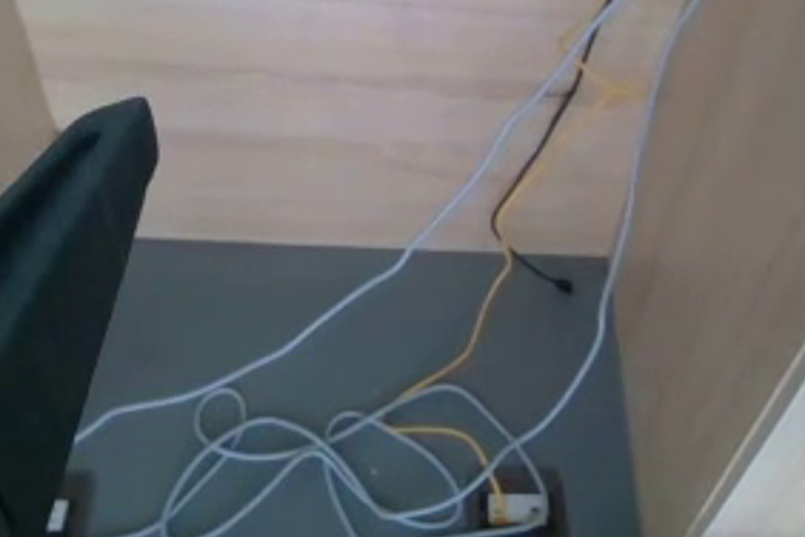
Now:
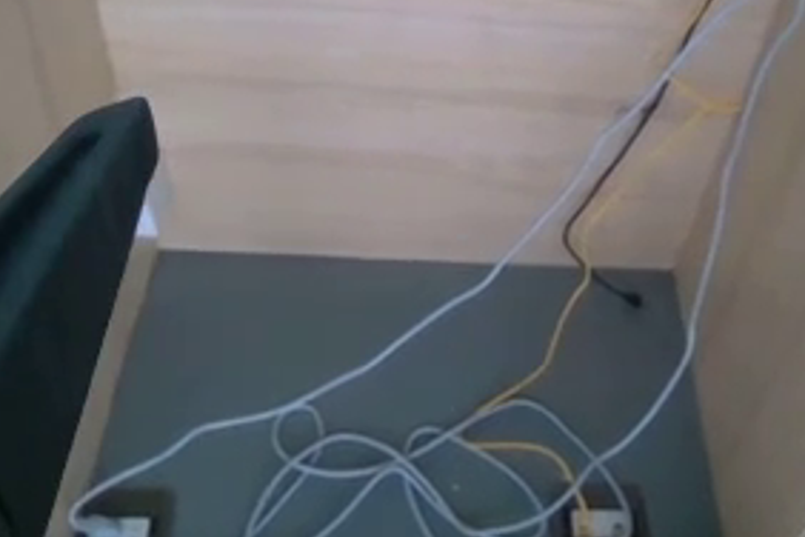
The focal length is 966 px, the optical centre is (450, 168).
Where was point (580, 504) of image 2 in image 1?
[494, 487]
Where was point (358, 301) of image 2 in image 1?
[288, 286]
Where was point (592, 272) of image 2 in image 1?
[516, 258]
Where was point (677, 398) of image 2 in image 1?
[592, 382]
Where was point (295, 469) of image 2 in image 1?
[214, 453]
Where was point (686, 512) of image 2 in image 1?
[603, 496]
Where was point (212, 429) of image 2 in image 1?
[135, 412]
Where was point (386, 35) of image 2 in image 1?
[301, 20]
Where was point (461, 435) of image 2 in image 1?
[381, 419]
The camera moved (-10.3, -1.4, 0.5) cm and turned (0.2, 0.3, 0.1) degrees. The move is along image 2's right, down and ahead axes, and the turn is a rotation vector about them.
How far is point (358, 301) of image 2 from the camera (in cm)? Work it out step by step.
Same point in image 1: (288, 286)
Lens distortion: small
Without the rotation = (288, 286) rotated by (-0.2, -0.3, -0.1) degrees = (283, 290)
Shift in x = 283 - 358 = -75 px
Pixels from centre = 283 - 450 = -167 px
Depth = (focal length × move right - pixels from centre × move ahead) / shift = (966 × (-10.3) - (-167) × 0.5) / (-75) = (-9949.8 - (-83.5)) / (-75) = -9866.3 / (-75) = 131.6 cm
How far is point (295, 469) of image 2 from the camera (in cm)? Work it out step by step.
Same point in image 1: (214, 453)
Lens distortion: small
Without the rotation = (214, 453) rotated by (-0.2, -0.3, -0.1) degrees = (209, 457)
Shift in x = 209 - 295 = -86 px
Pixels from centre = 209 - 450 = -241 px
Depth = (focal length × move right - pixels from centre × move ahead) / shift = (966 × (-10.3) - (-241) × 0.5) / (-86) = (-9949.8 - (-120.5)) / (-86) = -9829.3 / (-86) = 114.3 cm
